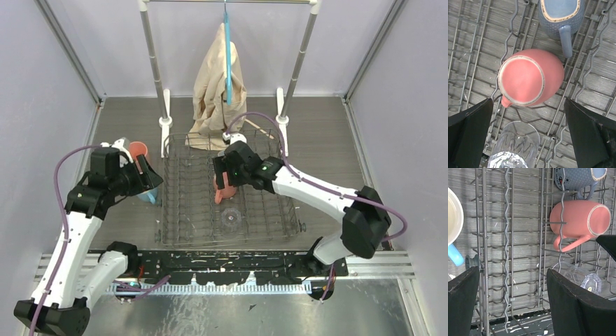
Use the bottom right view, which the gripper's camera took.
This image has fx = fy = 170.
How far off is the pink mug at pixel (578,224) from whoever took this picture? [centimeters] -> The pink mug at pixel (578,224) sits about 31.2 centimeters away.
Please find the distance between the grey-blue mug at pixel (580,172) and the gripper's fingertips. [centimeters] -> Looks like 26.7 centimeters.
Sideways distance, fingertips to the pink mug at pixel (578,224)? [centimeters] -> That's 11.8 centimeters right.
